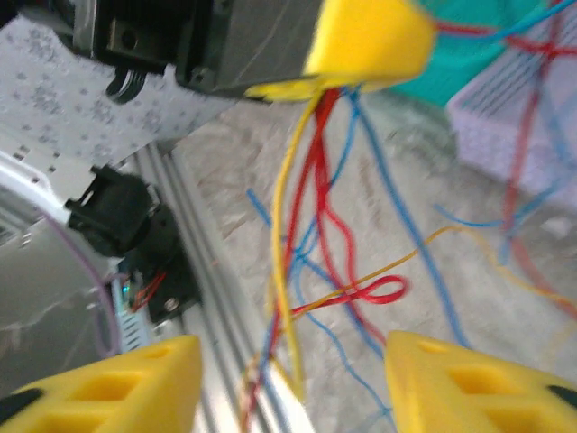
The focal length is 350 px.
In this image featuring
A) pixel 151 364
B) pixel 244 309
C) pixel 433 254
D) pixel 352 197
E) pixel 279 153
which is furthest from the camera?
pixel 279 153

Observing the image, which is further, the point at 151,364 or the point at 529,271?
the point at 529,271

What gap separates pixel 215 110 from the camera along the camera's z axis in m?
0.730

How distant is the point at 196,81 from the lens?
12.7cm

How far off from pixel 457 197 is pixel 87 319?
0.501 meters

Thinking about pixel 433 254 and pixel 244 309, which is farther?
pixel 244 309

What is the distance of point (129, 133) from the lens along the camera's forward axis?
68.0 cm

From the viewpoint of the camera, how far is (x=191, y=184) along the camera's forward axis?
574 millimetres

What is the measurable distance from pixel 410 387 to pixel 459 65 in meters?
0.366

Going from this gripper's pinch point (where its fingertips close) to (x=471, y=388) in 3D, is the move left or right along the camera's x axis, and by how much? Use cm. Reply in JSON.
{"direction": "right", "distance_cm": 3.7}

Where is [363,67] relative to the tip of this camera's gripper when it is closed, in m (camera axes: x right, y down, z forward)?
(0.021, -0.080, 0.011)

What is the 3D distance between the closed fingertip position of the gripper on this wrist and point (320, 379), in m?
0.258

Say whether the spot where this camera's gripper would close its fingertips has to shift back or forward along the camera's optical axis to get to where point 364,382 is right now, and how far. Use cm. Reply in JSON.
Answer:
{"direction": "forward", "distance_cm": 21.5}

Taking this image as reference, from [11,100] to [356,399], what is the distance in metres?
0.668

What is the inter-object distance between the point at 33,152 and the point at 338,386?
0.375 m

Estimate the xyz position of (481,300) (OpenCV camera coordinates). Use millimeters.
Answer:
(172, 75, 313)

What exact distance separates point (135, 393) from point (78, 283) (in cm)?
55.7

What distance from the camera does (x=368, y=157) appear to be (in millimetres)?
465

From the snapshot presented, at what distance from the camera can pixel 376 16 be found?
3.91 inches

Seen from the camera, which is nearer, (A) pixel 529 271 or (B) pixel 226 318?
(A) pixel 529 271

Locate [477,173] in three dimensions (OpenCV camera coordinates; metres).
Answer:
(0.209, -0.048, 0.391)

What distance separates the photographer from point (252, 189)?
0.511 m

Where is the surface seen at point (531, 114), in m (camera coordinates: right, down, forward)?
(0.283, -0.120, 0.408)

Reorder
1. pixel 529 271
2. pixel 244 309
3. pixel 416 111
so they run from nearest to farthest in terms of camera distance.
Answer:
pixel 529 271
pixel 244 309
pixel 416 111

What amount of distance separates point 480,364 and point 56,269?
0.654 m

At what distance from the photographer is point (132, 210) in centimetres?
39.3

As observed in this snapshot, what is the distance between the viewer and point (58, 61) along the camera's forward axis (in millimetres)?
559
